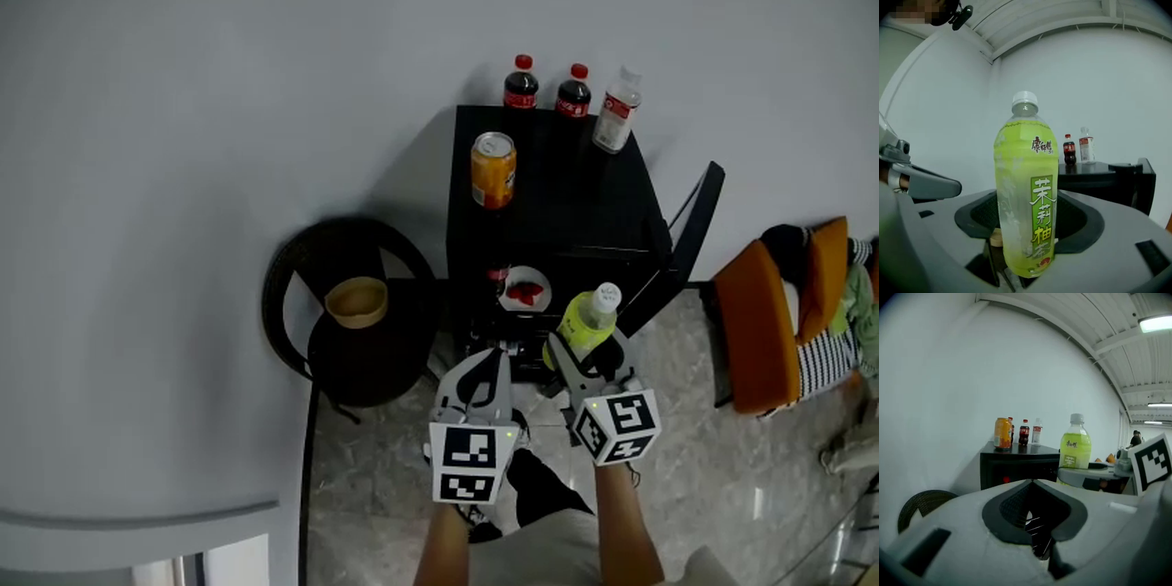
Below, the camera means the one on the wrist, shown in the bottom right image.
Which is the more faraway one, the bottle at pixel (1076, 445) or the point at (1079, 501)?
the bottle at pixel (1076, 445)
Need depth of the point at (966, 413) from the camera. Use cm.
51.8 cm
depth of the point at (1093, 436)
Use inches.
44.8 in
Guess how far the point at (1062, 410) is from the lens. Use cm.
82.6 cm
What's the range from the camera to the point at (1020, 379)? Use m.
0.632 m
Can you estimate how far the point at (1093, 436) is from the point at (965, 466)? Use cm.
163.8 cm
